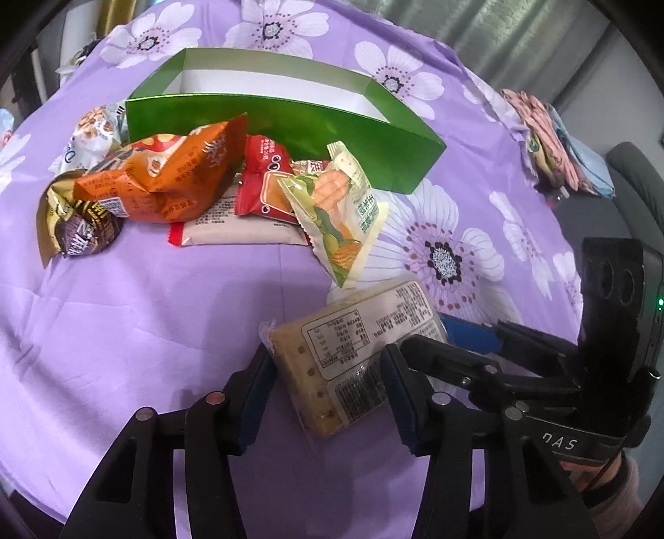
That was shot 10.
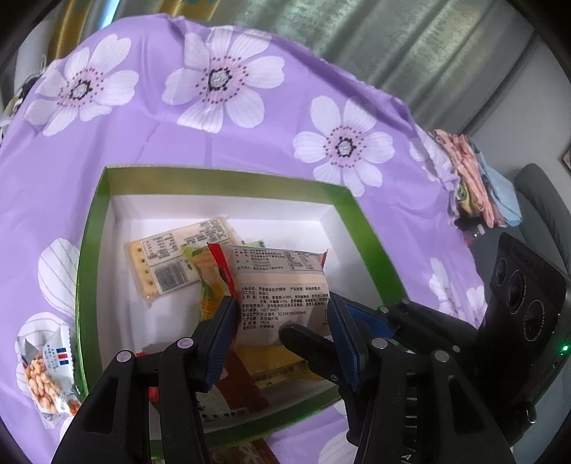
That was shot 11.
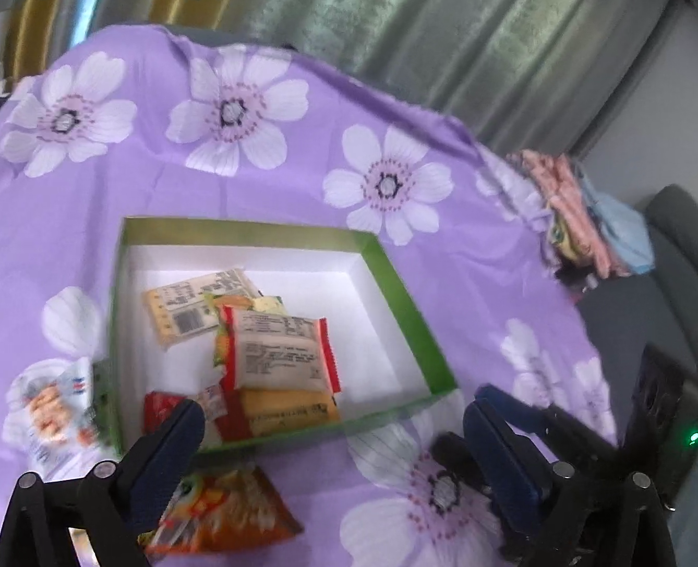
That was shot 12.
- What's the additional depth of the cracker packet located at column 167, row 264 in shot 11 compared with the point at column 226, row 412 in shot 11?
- 2.3 inches
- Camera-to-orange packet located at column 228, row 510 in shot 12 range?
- 5.6 inches
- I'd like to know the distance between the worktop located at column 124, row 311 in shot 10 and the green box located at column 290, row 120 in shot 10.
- 6.3 inches
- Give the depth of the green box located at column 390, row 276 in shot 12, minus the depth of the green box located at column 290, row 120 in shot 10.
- 7.8 inches
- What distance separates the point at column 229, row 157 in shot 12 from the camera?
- 18.7 inches
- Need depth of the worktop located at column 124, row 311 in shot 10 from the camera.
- 4.0 inches
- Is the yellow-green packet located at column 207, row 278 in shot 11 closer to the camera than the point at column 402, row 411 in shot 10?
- No
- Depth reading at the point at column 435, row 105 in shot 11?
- 31.3 inches
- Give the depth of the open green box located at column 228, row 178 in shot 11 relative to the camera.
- 7.6 inches
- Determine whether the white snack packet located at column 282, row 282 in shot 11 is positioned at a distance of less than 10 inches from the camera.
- Yes
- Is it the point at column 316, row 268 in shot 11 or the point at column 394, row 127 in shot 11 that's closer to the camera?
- The point at column 316, row 268 in shot 11
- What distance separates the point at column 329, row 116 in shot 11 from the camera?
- 15.8 inches
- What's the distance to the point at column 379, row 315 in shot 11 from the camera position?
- 5.1 inches
